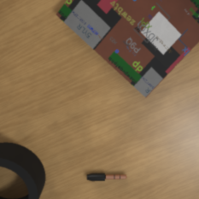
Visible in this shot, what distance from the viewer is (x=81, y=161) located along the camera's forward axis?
15.06 inches

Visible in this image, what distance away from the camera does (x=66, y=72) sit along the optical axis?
35.7 cm

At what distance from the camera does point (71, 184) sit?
0.391m

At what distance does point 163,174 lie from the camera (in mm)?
384

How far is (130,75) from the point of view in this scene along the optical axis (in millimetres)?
344

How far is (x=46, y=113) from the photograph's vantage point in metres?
0.369

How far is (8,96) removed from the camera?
365 millimetres
